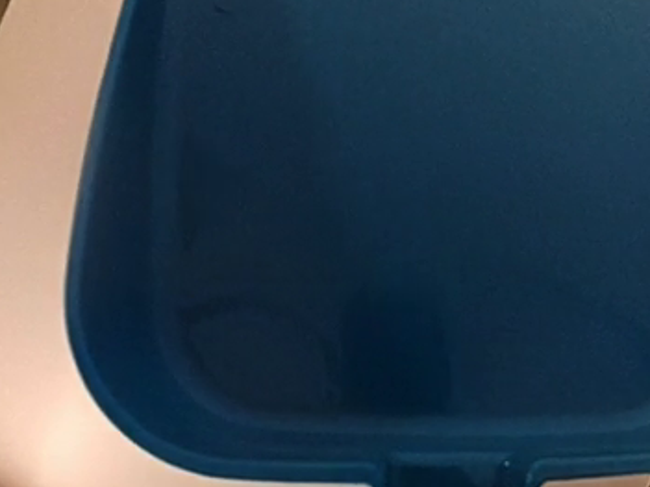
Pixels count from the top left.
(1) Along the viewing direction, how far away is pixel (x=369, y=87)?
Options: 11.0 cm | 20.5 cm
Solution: 11.0 cm
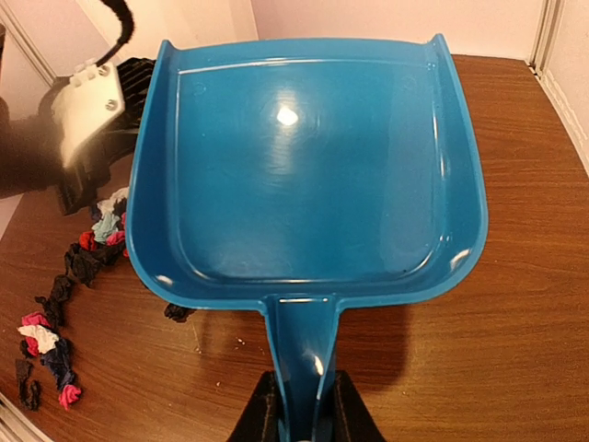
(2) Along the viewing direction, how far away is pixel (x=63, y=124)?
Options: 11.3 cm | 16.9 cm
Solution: 16.9 cm
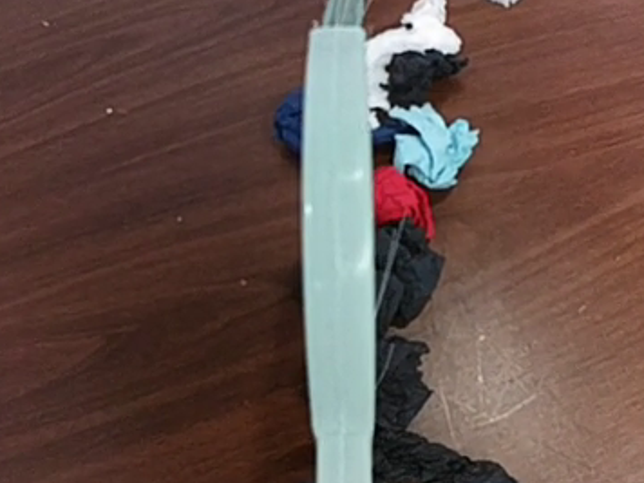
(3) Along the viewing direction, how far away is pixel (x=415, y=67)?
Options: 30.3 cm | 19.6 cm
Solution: 30.3 cm
